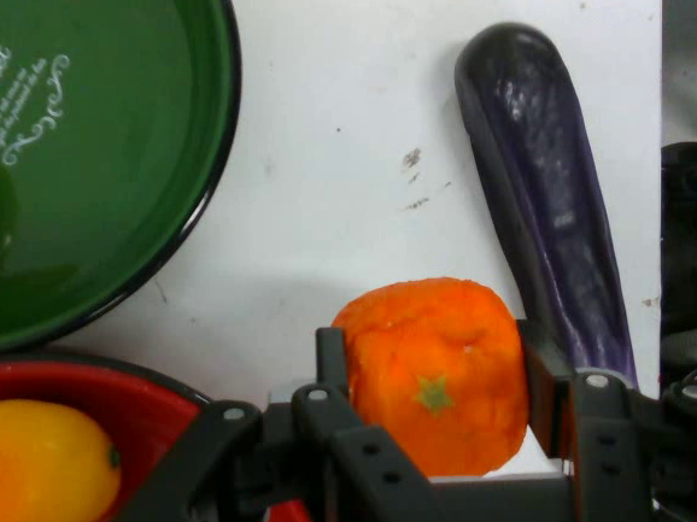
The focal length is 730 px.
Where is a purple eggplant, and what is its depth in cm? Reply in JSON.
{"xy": [546, 188], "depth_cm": 27.9}
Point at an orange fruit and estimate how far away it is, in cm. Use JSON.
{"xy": [439, 375], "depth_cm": 17.5}
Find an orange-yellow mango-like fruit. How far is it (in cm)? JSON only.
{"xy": [9, 477], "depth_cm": 24.5}
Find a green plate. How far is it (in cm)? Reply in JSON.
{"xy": [94, 171], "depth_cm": 30.7}
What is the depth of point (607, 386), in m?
0.15
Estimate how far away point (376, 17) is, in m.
0.32
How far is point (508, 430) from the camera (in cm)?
17.7
